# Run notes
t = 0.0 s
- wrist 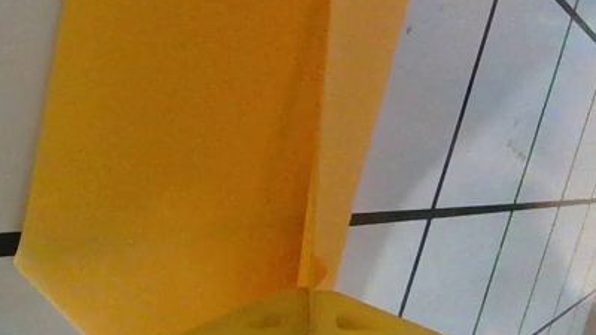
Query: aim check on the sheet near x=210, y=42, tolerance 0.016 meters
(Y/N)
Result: N
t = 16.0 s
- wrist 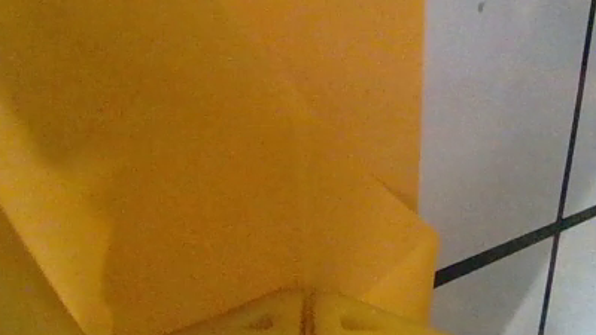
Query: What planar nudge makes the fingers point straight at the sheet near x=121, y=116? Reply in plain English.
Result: Relative to where the gripper currently aims, the sheet near x=121, y=116 lies 0.022 meters to the left and 0.041 meters up.
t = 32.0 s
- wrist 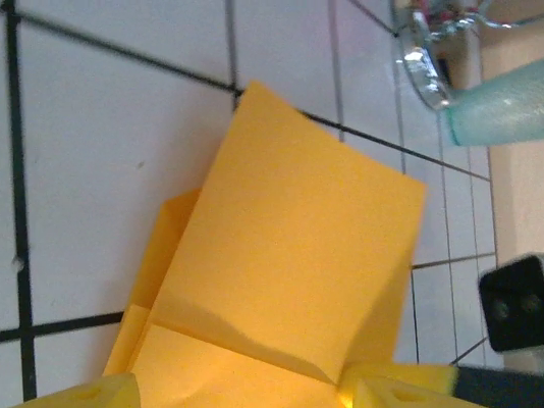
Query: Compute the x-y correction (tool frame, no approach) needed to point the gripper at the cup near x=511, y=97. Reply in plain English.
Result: Relative to where the gripper currently aims, the cup near x=511, y=97 lies 0.257 meters to the right and 0.031 meters up.
